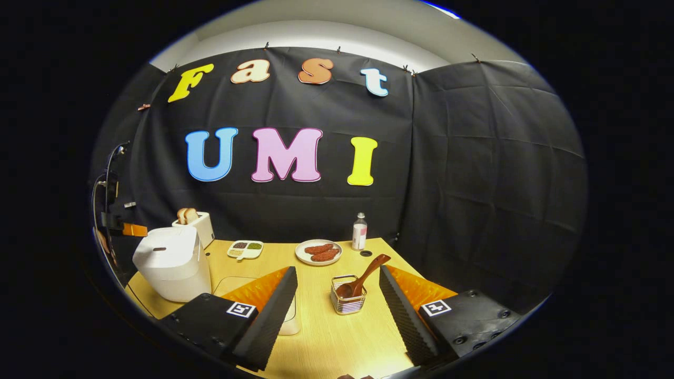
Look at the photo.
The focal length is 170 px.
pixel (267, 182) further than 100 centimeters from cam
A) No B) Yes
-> A
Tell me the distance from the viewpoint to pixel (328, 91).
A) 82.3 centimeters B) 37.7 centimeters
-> A
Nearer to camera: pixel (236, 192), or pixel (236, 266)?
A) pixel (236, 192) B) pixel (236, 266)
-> B
